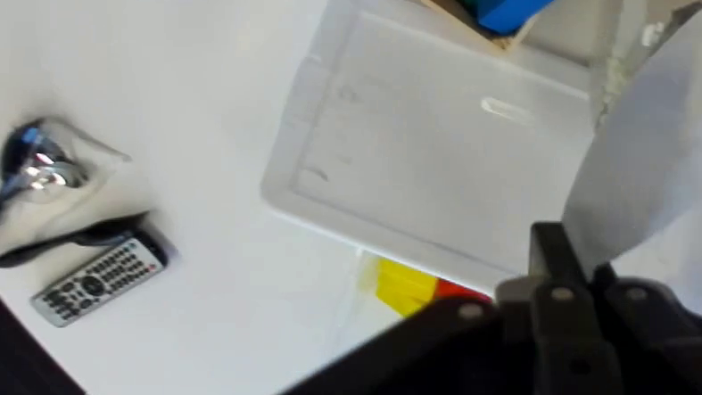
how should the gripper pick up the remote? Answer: grip it across its narrow sides
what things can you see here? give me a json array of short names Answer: ["remote control", "white plastic tray", "black utensil handle", "shiny metal object in clear plastic", "yellow and red object", "blue object", "white sheet-like object", "black gripper"]
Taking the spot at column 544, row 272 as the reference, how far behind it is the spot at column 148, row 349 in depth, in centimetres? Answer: 71.6 centimetres
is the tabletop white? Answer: yes, it's white
